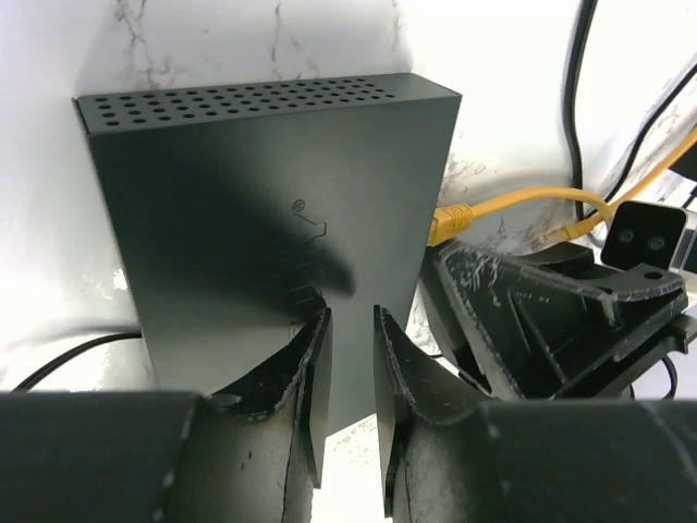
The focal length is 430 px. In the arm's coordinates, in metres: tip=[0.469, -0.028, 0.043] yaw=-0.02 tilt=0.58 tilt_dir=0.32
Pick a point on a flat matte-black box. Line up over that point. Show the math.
Flat matte-black box: at (263, 196)
Spot straight below the gripper: (343, 308)
Gap right in the picture ≈ -0.022 m
Gap up in the picture ≈ 0.055 m
Picture right, in the arm's axes = (cos(yaw), sin(yaw)) = (cos(-0.02), sin(-0.02)) = (1.000, -0.020)
Picture up, in the arm's axes = (-sin(yaw), cos(yaw)) = (0.020, 1.000)
Move = gap right × picture right + gap up × picture up = -0.022 × (1.000, -0.020) + 0.055 × (0.020, 1.000) = (-0.021, 0.055) m
New position = tip + move = (0.469, -0.028) + (-0.021, 0.055) = (0.448, 0.027) m
Length of the move = √((-0.021)² + 0.055²) = 0.059 m
Lined up already (within 0.02 m)? 0.059 ≥ 0.02, so no
